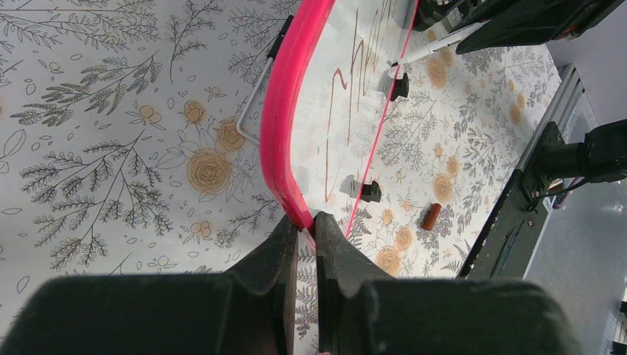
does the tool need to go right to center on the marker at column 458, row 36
yes

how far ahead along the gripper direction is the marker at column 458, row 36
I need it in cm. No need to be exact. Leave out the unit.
20

